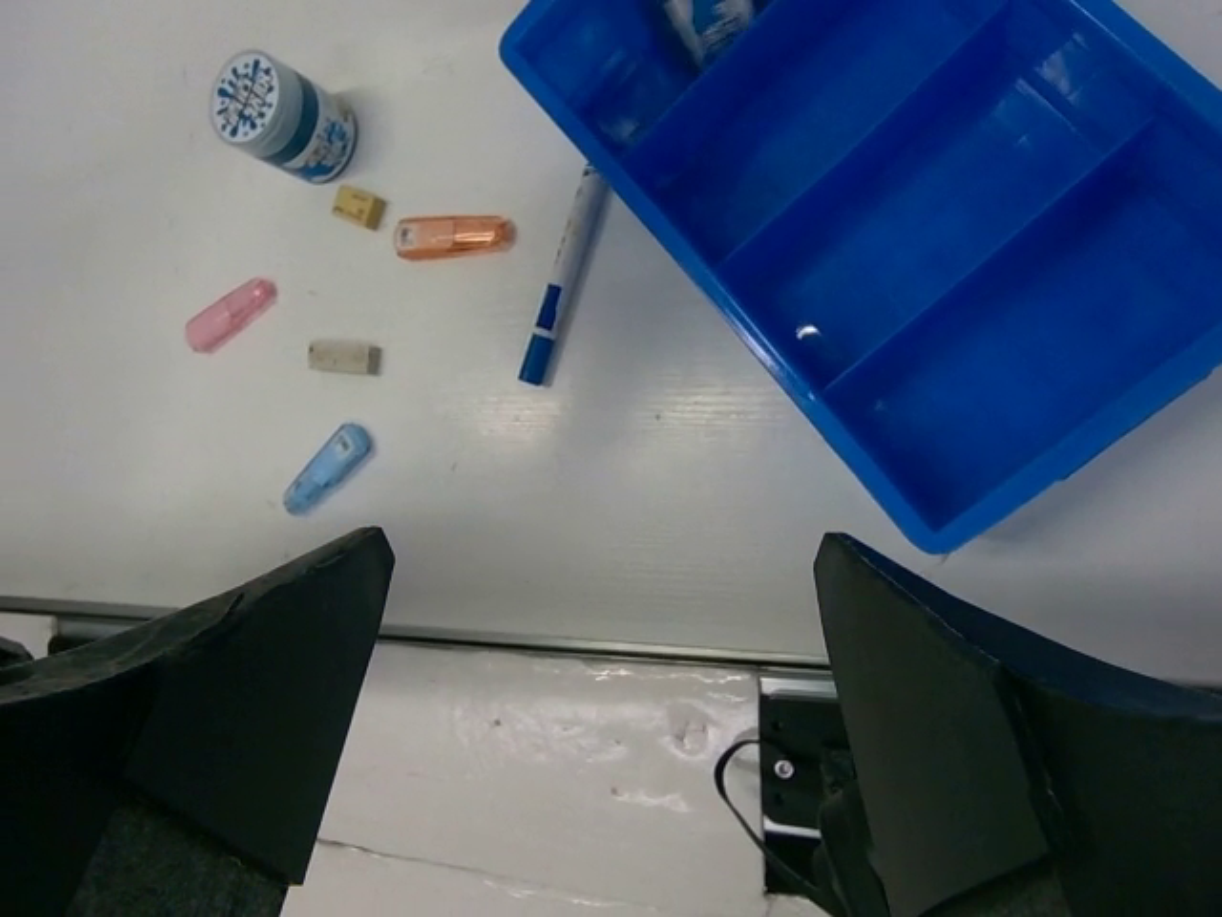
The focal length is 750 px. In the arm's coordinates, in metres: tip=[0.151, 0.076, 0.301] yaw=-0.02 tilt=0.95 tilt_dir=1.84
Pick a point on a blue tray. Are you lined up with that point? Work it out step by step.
Blue tray: pixel (944, 205)
Where the gripper would land, going straight down: (817, 500)
Gap right in the image ≈ 0.068 m
Gap up in the image ≈ 0.156 m
Image right, in the arm's axes = (cos(yaw), sin(yaw)) = (cos(-0.02), sin(-0.02)) = (1.000, -0.020)
Image up, in the arm's axes = (-sin(yaw), cos(yaw)) = (0.020, 1.000)
Move = gap right × image right + gap up × image up = 0.068 × (1.000, -0.020) + 0.156 × (0.020, 1.000) = (0.071, 0.155) m
New position = tip + move = (0.151, 0.076) + (0.071, 0.155) = (0.222, 0.231) m
Length of the move = √(0.071² + 0.155²) = 0.170 m
Lined up (within 0.02 m)? 0.170 ≥ 0.02, so no
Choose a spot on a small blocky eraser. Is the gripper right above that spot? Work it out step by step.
Small blocky eraser: pixel (363, 209)
Where the gripper would land, going straight down: (817, 500)
Gap right in the image ≈ -0.303 m
Gap up in the image ≈ 0.197 m
Image right, in the arm's axes = (cos(yaw), sin(yaw)) = (cos(-0.02), sin(-0.02)) = (1.000, -0.020)
Image up, in the arm's axes = (-sin(yaw), cos(yaw)) = (0.020, 1.000)
Move = gap right × image right + gap up × image up = -0.303 × (1.000, -0.020) + 0.197 × (0.020, 1.000) = (-0.299, 0.203) m
New position = tip + move = (0.151, 0.076) + (-0.299, 0.203) = (-0.148, 0.279) m
Length of the move = √((-0.299)² + 0.203²) = 0.361 m
Lined up (within 0.02 m)? 0.361 ≥ 0.02, so no
